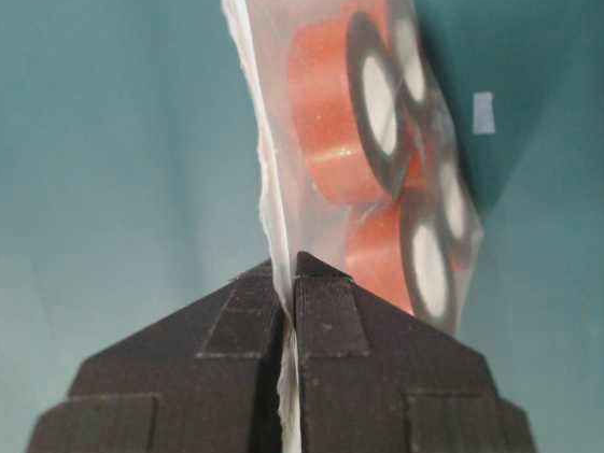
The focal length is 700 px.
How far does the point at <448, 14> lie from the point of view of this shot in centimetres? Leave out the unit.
30

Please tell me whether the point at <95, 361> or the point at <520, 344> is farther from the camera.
point at <520, 344>

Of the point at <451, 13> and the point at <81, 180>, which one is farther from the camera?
point at <81, 180>

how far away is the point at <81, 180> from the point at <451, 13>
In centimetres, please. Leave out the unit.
20

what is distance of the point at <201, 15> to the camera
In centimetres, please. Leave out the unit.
32

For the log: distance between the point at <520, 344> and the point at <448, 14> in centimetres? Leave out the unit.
16

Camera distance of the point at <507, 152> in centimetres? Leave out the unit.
31

